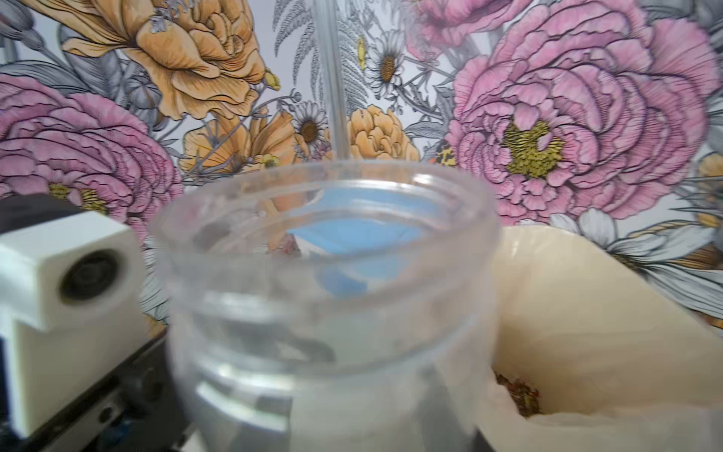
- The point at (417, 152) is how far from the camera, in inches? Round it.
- Around 24 in.
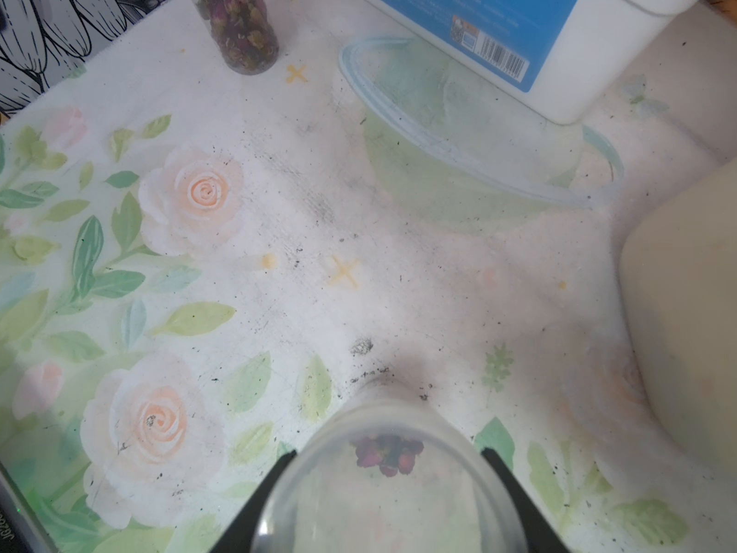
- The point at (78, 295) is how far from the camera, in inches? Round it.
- Around 10 in.
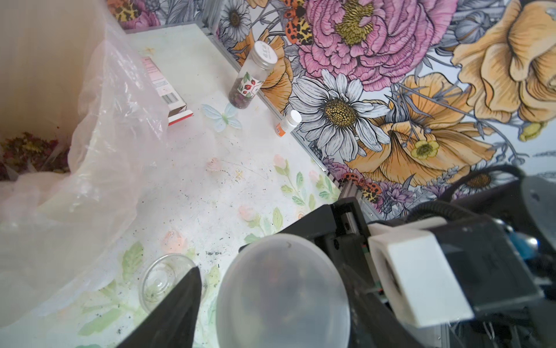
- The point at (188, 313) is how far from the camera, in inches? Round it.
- Around 3 in.
